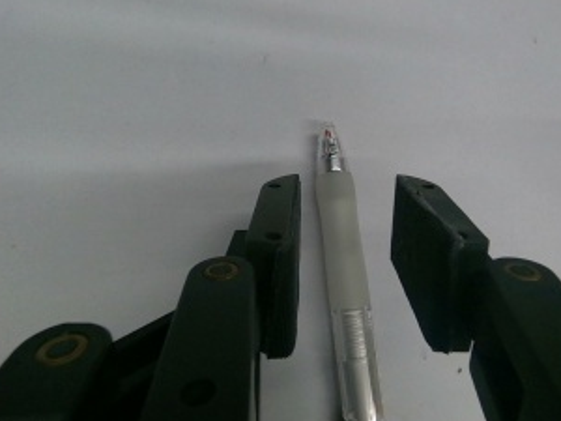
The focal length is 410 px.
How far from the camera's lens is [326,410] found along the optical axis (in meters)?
0.115

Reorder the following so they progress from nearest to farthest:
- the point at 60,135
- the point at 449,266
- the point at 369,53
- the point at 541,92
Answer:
1. the point at 449,266
2. the point at 60,135
3. the point at 369,53
4. the point at 541,92

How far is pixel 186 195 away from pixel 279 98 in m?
0.041

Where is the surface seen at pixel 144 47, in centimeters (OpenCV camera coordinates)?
(-3.7, -4.5, 11.6)

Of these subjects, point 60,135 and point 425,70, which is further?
point 425,70

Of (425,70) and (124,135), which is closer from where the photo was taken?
(124,135)

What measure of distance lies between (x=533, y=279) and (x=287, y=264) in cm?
4.4

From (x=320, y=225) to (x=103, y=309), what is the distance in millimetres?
61

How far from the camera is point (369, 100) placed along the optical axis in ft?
0.440

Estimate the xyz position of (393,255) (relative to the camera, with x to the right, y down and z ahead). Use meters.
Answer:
(0.033, 0.013, 0.116)

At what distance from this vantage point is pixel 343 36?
135 mm

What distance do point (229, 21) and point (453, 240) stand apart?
0.308 feet

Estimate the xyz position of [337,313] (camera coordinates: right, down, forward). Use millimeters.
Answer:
(16, 29, 115)

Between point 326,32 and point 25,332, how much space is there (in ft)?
0.389

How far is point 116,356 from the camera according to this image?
6.4 centimetres

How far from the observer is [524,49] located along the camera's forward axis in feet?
0.525

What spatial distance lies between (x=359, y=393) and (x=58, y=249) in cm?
8.5

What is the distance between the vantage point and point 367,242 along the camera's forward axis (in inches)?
4.96

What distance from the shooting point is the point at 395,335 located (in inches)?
4.88

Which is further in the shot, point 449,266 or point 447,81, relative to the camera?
point 447,81

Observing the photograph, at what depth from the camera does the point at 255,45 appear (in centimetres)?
12.5

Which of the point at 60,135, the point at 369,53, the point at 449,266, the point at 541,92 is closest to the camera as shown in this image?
the point at 449,266

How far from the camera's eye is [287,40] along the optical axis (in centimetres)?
12.8
